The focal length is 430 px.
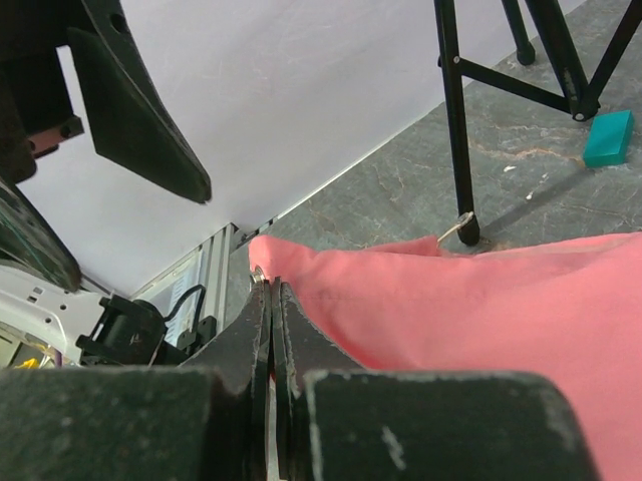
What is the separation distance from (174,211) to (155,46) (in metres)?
0.271

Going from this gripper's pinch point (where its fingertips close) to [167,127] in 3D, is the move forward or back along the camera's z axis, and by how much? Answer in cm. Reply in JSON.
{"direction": "forward", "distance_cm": 2.1}

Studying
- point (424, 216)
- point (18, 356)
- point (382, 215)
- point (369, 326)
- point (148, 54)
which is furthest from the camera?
point (18, 356)

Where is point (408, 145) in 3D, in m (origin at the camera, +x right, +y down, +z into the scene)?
(0.110, -0.121, 0.566)

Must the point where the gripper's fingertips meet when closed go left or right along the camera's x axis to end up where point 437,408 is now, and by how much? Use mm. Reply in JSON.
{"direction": "right", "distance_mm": 25}

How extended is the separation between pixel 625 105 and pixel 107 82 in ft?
1.386

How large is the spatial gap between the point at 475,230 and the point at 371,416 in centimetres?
38.8

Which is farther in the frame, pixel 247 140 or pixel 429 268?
pixel 247 140

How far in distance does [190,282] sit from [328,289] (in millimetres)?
592

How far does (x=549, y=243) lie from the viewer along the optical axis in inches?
14.21

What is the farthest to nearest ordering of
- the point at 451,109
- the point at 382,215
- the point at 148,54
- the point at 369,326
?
the point at 148,54 > the point at 382,215 > the point at 451,109 > the point at 369,326

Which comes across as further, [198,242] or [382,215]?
[198,242]

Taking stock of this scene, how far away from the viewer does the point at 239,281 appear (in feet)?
2.026

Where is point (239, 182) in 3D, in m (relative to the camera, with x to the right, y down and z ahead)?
(-0.136, -0.095, 0.706)

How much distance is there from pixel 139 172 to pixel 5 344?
4785 millimetres

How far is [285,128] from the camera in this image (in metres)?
0.658

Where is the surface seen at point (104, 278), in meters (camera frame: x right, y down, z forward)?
(-0.417, 0.072, 0.797)

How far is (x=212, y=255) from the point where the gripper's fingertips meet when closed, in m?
0.594

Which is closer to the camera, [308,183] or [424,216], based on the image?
[424,216]

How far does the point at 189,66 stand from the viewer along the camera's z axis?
1.920 feet

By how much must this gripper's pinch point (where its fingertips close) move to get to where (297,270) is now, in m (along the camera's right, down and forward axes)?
(0.008, -0.007, 0.008)

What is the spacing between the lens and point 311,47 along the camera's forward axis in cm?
59.0

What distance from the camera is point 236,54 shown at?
0.584 metres

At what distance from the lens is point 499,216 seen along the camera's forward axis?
1.339 ft

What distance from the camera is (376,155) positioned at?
1.964 ft

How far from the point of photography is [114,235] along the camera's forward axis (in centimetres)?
74.3

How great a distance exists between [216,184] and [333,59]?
0.874 feet
